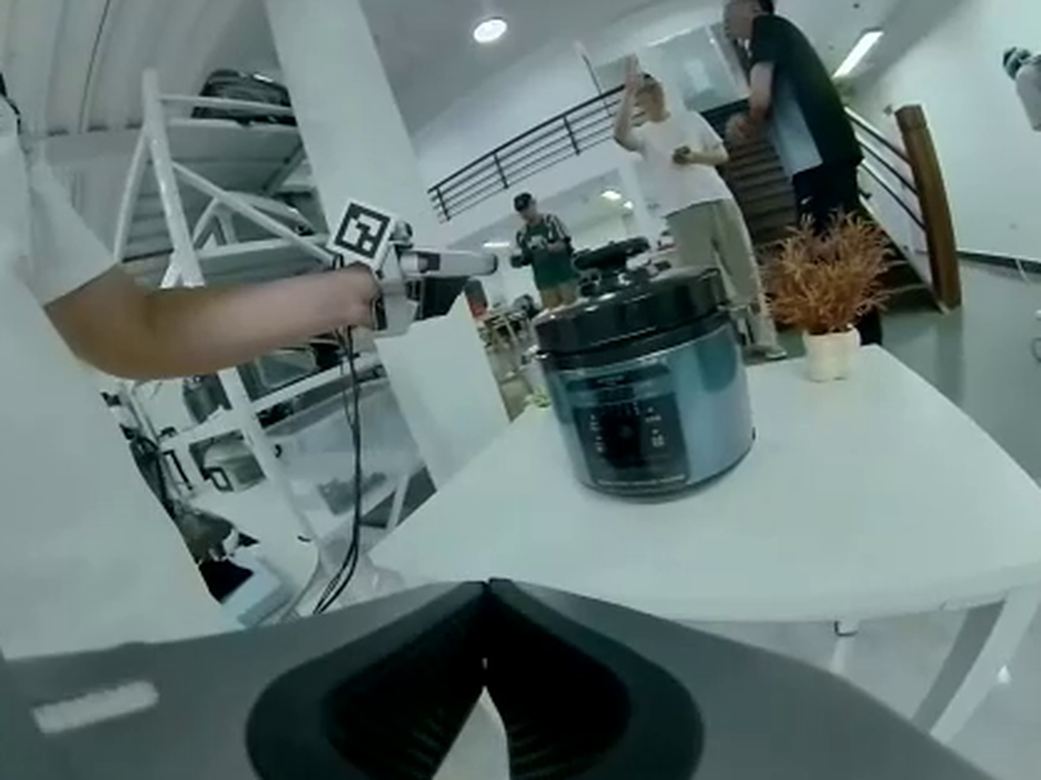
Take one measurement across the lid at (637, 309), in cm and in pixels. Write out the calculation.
Physical size ≈ 20.3 cm
Endpoints: (540, 339), (721, 285)
Size in the image = sqrt((721 - 540)^2 + (339 - 285)^2) = 189 px
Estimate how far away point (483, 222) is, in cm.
669.2
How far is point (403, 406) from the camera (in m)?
1.171
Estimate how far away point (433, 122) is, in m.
6.019
